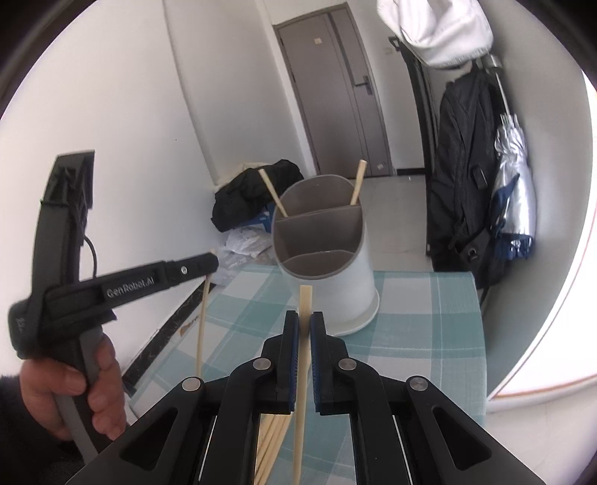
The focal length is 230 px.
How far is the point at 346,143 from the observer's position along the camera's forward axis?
218.7 cm

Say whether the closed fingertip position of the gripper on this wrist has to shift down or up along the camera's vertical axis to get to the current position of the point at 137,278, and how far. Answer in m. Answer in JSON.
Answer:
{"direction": "up", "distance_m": 0.025}

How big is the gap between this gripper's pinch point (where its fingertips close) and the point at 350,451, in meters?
0.151

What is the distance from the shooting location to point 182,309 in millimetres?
1050

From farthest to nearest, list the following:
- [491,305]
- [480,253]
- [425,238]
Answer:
[425,238] → [491,305] → [480,253]

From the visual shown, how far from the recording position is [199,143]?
3.700ft

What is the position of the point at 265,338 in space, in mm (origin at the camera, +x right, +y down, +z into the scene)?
(-58, 113, 313)

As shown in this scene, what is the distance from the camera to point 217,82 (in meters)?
1.162

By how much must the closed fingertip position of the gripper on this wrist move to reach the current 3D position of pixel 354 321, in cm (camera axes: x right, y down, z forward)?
(5.8, 4.0, 14.0)

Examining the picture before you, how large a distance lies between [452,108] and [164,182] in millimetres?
1173

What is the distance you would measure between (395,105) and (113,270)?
2.495 m

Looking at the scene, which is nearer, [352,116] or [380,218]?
[380,218]

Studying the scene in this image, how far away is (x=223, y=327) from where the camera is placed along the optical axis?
0.349 meters

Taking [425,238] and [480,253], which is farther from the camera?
[425,238]

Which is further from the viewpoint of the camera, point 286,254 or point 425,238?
point 425,238

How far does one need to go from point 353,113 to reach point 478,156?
7.045ft

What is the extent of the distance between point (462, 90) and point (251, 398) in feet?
1.515

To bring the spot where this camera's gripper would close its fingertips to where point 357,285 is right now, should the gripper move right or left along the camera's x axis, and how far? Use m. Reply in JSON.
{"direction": "right", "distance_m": 0.056}

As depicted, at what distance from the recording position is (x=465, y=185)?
300 mm

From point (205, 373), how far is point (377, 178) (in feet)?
7.725

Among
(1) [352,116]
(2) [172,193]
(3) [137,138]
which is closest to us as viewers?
(3) [137,138]

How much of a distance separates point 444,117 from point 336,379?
1.304 ft

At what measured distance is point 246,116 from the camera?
1483 mm

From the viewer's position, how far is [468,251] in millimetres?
323

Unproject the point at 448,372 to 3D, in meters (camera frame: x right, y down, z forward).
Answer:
(0.154, 0.123, 0.191)

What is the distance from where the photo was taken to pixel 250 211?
115.9cm

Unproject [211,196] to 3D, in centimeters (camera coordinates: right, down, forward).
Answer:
(-55.0, -36.2, 122.8)
